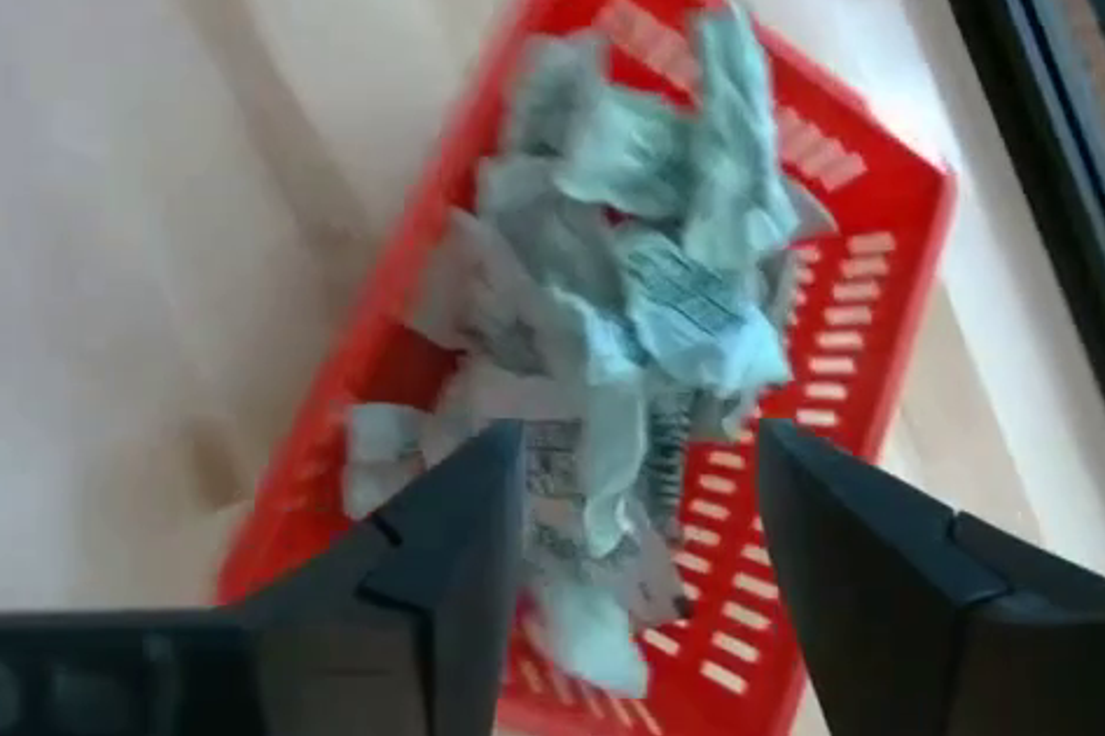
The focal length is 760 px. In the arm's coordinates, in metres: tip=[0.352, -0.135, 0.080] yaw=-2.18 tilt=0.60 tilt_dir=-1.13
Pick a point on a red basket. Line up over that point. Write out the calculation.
Red basket: at (718, 706)
Spot straight below the gripper: (583, 458)
Error right in the image ≈ 0.037 m
Error up in the image ≈ -0.053 m
Image right, in the arm's axes = (cos(yaw), sin(yaw)) = (cos(-2.18), sin(-2.18)) = (-0.572, -0.820)
Image up, in the arm's axes = (-sin(yaw), cos(yaw)) = (0.820, -0.572)
Move = error right · image right + error up · image up = 0.037 · (-0.572, -0.820) + (-0.053) · (0.820, -0.572) = (-0.065, 0.000) m
Goal = tip + move = (0.352, -0.135) + (-0.065, 0.000) = (0.287, -0.135) m
Length of the move = √((-0.065)² + 0.000²) = 0.065 m
Lined up to begin with (within 0.02 m)? 0.065 ≥ 0.02, so no
